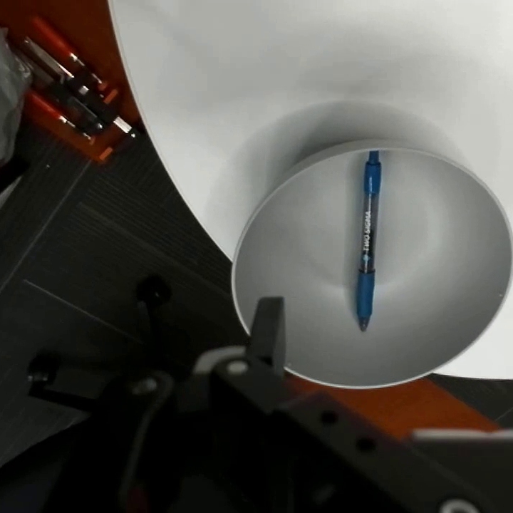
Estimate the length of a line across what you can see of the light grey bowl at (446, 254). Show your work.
Actual size ≈ 16.2 cm
Edges: (284, 183), (464, 349)
Apparent size = √((464 - 284)² + (349 - 183)²) = 245 px
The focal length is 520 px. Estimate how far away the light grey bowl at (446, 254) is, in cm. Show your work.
Depth = focal length · actual size / apparent size = 520 · 16.2 / 245 = 34.4 cm
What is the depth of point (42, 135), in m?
1.007
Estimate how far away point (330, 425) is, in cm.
9.0
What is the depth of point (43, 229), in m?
1.107
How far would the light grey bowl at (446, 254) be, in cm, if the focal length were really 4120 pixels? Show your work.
Depth = focal length · actual size / apparent size = 4120 · 16.2 / 245 = 272.4 cm
